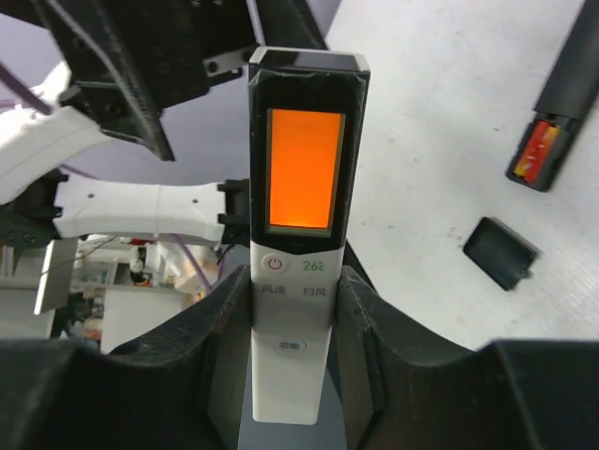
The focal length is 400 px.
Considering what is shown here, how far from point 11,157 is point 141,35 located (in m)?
0.261

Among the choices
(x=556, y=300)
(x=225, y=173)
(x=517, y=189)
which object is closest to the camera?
(x=556, y=300)

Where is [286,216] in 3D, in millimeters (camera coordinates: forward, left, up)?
(112, 4, 2)

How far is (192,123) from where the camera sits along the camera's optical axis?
29.65 inches

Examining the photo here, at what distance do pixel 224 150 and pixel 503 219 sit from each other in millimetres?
600

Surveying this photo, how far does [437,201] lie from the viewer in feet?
1.306

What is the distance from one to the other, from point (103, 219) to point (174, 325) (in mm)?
440

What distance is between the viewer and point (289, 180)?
105 mm

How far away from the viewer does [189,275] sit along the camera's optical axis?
939 millimetres

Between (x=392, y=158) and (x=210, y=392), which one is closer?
(x=210, y=392)

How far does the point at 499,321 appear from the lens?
12.59 inches

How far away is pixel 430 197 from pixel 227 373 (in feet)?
1.163

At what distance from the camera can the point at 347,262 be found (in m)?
0.520

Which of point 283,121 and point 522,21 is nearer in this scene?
point 283,121

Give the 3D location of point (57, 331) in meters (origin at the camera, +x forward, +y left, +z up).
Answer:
(2.737, 1.678, -0.739)

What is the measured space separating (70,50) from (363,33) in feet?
1.553

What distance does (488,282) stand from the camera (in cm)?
33.4

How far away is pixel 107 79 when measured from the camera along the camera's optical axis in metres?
0.176

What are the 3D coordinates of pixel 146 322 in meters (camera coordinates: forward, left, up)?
(2.801, 1.080, -0.688)

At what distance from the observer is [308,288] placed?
12.7 centimetres

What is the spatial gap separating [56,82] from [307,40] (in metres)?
0.265

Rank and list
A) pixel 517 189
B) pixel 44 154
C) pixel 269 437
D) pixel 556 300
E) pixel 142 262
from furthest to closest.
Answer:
pixel 142 262 > pixel 269 437 > pixel 44 154 > pixel 517 189 > pixel 556 300

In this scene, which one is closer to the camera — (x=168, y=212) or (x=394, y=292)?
(x=394, y=292)
